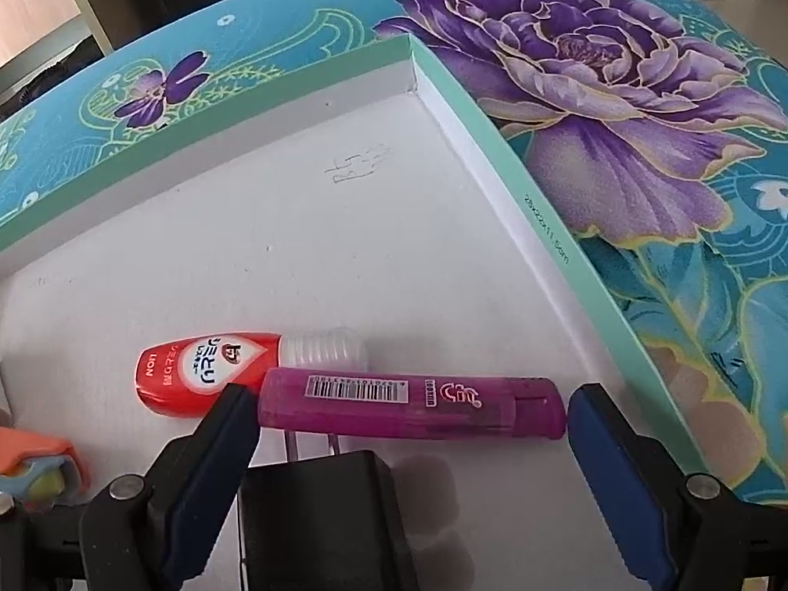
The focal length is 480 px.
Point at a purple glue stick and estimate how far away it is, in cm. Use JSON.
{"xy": [413, 405], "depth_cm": 11.6}
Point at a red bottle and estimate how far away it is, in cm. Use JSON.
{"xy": [210, 372], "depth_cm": 13.2}
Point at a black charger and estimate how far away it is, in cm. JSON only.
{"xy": [327, 548], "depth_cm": 9.6}
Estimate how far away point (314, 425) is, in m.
0.114
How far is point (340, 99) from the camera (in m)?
0.209
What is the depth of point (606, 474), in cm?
8.8
